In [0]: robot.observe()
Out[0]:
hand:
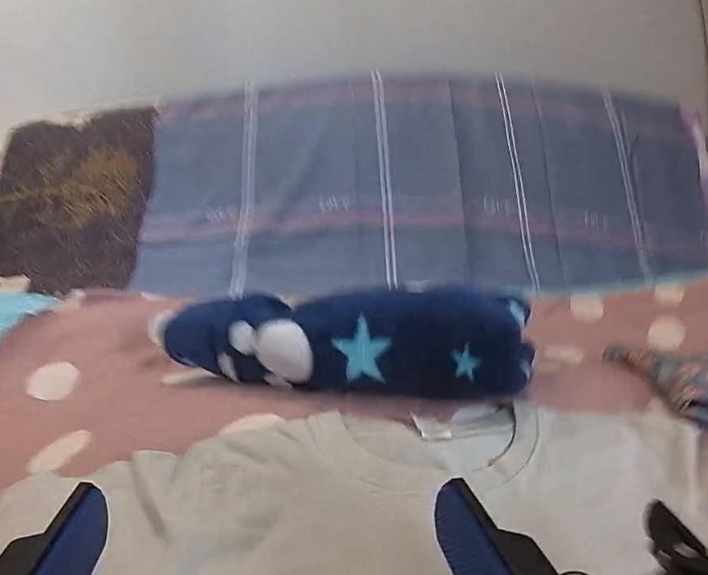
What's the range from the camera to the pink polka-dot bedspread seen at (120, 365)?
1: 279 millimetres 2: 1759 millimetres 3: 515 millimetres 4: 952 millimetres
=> 3
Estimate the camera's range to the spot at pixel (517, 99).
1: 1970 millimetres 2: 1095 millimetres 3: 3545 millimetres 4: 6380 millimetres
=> 2
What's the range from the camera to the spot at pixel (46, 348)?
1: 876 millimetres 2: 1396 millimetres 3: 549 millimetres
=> 3
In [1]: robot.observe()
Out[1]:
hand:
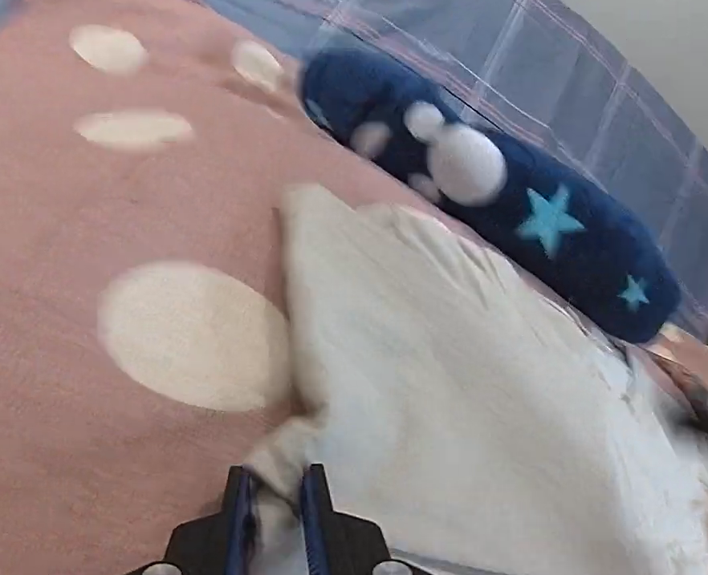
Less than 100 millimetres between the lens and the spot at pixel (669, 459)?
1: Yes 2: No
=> 2
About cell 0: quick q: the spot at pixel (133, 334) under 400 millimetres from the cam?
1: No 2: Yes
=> 1
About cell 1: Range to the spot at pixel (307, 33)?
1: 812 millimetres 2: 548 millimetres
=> 1
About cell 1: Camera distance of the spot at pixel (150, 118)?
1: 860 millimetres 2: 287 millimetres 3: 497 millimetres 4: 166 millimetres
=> 2
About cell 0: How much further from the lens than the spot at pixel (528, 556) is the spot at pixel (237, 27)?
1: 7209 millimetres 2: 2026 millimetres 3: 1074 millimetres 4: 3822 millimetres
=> 3
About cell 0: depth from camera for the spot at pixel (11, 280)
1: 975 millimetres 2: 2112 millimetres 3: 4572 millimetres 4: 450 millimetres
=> 1
